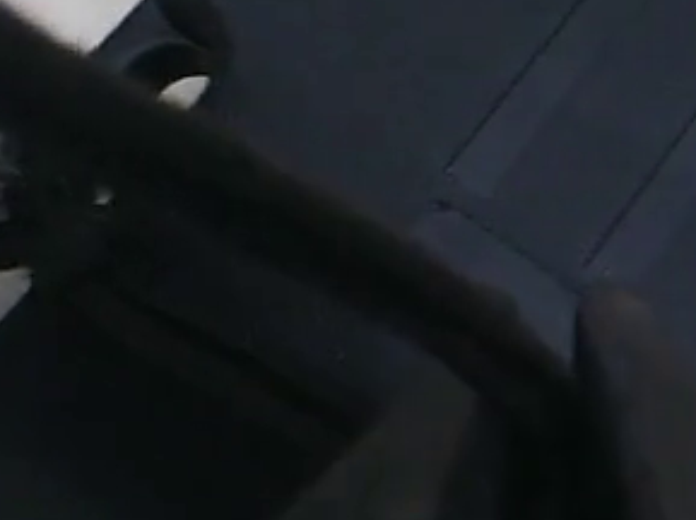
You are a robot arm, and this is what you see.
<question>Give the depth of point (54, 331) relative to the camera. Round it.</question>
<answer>0.26 meters.</answer>
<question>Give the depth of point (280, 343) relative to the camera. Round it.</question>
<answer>0.25 meters.</answer>
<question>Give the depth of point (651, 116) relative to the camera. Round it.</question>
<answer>0.25 meters.</answer>
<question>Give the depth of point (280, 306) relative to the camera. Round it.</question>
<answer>0.25 meters.</answer>
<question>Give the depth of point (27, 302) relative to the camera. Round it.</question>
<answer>0.27 meters.</answer>
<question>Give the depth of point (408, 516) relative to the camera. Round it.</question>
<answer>0.08 meters.</answer>
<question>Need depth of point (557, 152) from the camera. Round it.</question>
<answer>0.25 meters.</answer>
